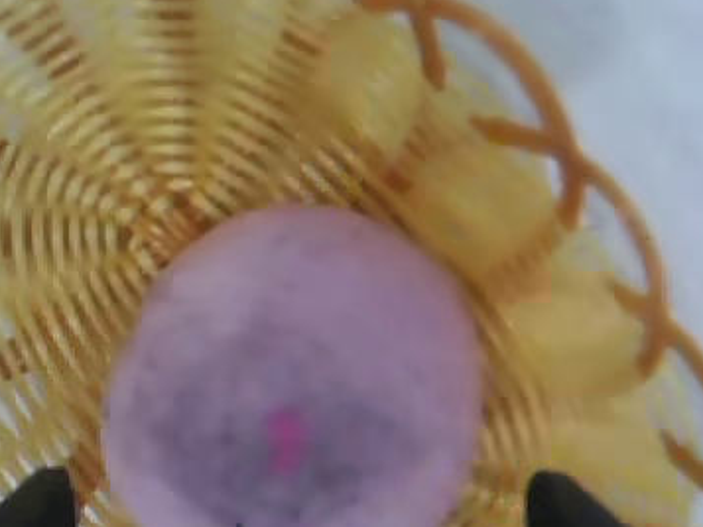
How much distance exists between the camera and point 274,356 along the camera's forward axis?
0.470ft

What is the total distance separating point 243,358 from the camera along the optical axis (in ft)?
0.47

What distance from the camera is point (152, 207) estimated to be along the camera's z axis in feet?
0.58

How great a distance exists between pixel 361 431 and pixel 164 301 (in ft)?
0.12

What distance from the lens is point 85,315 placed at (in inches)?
7.06

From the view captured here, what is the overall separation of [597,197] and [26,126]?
0.324 ft

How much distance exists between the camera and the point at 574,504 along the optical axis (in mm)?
112

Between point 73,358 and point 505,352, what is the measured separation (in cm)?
7.5

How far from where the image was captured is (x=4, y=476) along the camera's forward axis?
6.81 inches

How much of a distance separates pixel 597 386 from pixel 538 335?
0.01 metres

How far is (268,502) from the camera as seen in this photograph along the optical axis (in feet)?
0.47

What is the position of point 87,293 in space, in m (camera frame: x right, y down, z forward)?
(-0.047, 0.005, 0.179)

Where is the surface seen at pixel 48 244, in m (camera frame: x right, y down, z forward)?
(-0.054, -0.003, 0.177)

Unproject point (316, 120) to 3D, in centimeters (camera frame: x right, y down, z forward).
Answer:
(-0.6, -2.4, 16.8)

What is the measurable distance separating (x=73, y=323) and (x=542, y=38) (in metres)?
0.10

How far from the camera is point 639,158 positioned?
0.578 feet

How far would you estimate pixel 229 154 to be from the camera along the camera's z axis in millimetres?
173
